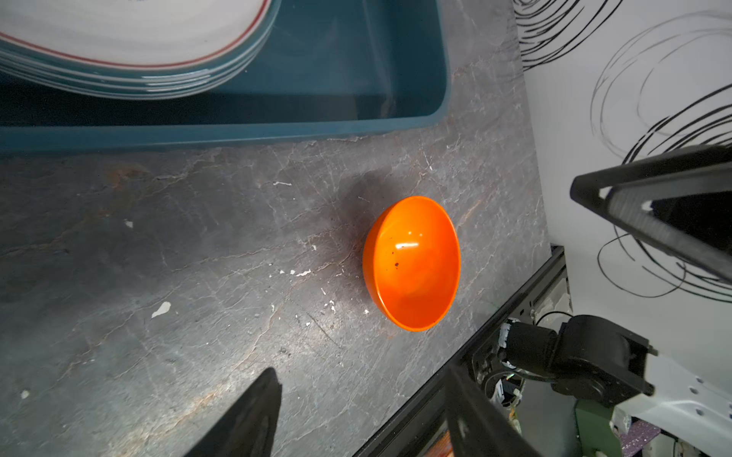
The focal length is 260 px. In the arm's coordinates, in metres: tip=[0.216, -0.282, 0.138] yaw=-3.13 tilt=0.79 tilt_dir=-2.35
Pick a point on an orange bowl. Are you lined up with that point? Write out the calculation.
Orange bowl: pixel (413, 246)
Going straight down, the gripper lands at: (261, 310)
Offset right in the picture ≈ 0.149 m
Offset up in the picture ≈ 0.046 m
Picture right, in the arm's axes = (cos(yaw), sin(yaw)) = (cos(-3.13), sin(-3.13)) = (-1.000, -0.012)
Picture up, in the arm's axes = (-sin(yaw), cos(yaw)) = (0.012, -1.000)
Move = offset right × picture right + offset up × picture up = 0.149 × (-1.000, -0.012) + 0.046 × (0.012, -1.000) = (-0.148, -0.048) m
New position = tip + move = (0.216, -0.282) + (-0.148, -0.048) = (0.068, -0.330) m
Distance to move = √((-0.148)² + (-0.048)²) = 0.156 m
Lined up (within 0.02 m)? 0.156 ≥ 0.02, so no
